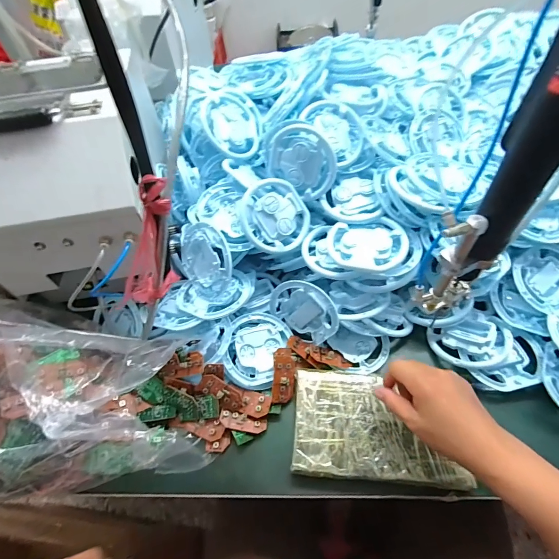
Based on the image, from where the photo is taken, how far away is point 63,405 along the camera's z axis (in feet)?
1.120

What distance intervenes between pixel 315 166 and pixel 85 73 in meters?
0.329

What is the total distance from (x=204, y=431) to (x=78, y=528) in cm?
58.8

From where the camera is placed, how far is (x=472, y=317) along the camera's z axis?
470 millimetres

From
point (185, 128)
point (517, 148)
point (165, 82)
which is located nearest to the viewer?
point (517, 148)

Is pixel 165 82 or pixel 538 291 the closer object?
pixel 538 291

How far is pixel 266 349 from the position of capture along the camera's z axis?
47.2 centimetres

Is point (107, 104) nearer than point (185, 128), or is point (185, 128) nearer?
point (107, 104)

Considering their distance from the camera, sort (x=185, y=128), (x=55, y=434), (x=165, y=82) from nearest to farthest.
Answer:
1. (x=55, y=434)
2. (x=185, y=128)
3. (x=165, y=82)

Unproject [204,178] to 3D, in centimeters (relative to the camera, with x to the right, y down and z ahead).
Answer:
(-12.3, -16.5, 53.9)

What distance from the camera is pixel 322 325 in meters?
0.471

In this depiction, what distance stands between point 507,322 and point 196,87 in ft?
2.041

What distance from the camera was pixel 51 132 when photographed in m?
0.372

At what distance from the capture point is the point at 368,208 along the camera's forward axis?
1.561 ft

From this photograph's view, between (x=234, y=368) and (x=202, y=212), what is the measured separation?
0.720 ft

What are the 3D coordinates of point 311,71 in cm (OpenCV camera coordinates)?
(5.2, -34.2, 54.1)

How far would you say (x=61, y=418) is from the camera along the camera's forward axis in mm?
328

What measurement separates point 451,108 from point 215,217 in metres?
0.435

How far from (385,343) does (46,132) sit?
50.6cm

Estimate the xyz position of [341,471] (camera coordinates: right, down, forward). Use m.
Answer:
(0.071, 0.218, 0.375)

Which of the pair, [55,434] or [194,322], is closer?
[55,434]

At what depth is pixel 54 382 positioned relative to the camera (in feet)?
1.318

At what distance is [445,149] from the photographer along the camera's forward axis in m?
0.527
